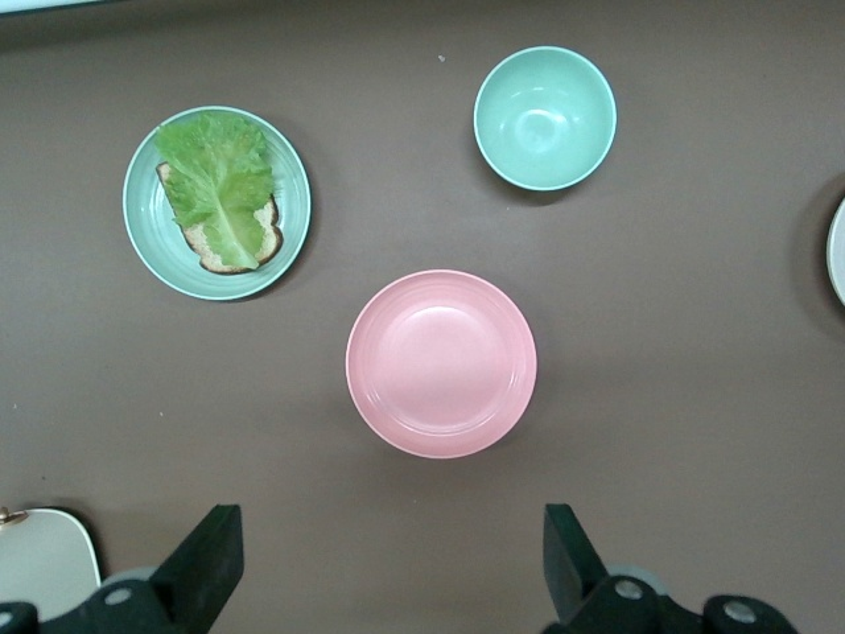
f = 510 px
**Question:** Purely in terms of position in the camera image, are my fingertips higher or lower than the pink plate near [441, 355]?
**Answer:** Lower

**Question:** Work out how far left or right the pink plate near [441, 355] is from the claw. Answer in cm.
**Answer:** Right 2.6 cm

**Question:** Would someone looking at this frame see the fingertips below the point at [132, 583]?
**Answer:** No

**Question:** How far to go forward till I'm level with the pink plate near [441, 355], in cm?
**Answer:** ~39.0 cm

